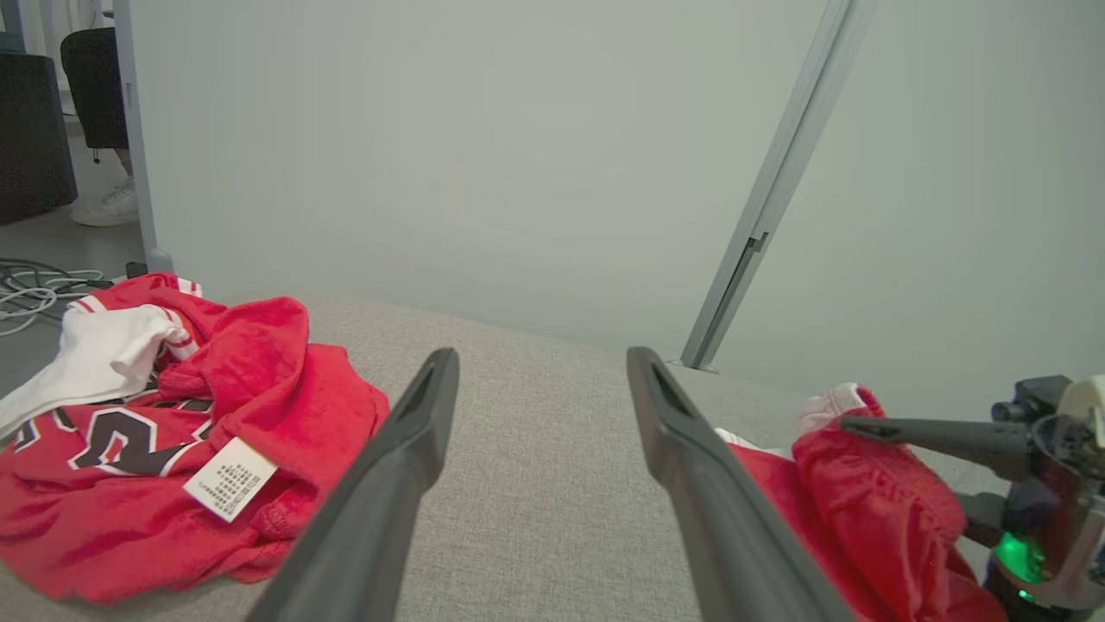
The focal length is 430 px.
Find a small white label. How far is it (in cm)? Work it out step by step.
Position in the image: (224, 485)
Edge pixels: (210, 460), (252, 496)
Span in the image = sqrt((252 - 210)**2 + (496 - 460)**2) = 55 px
Actual span ~ 2.4 cm
Depth = focal length * actual span / span in the image = 430 * 2.4 / 55 = 18.8 cm
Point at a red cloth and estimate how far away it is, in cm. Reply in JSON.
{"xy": [109, 536], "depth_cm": 15.7}
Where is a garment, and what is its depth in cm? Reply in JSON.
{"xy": [101, 377], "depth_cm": 22.0}
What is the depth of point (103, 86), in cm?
112.6
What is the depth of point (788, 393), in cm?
47.5
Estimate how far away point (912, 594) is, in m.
0.20
